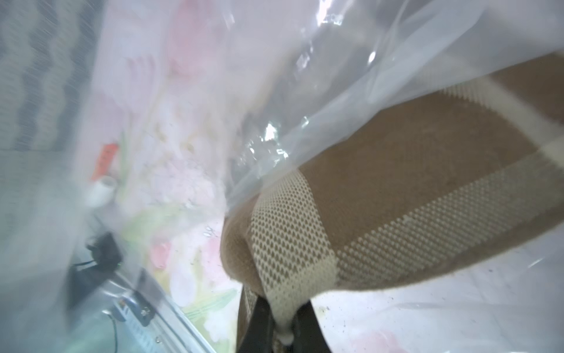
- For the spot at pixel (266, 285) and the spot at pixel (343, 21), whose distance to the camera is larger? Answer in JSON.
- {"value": "spot at pixel (343, 21)"}
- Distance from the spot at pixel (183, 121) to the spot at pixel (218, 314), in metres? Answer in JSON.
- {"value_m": 0.281}
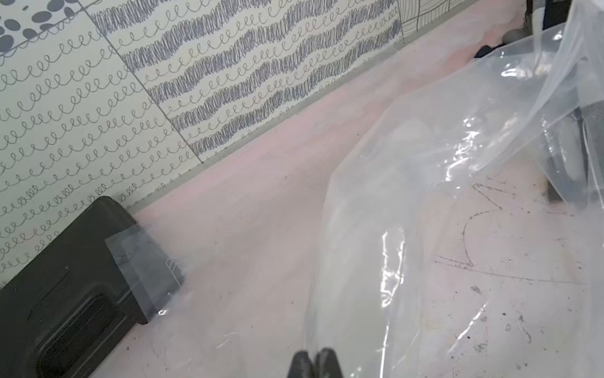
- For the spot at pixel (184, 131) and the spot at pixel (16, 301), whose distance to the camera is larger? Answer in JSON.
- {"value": "spot at pixel (184, 131)"}
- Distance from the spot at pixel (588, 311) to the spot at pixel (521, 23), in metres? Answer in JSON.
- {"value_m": 0.413}
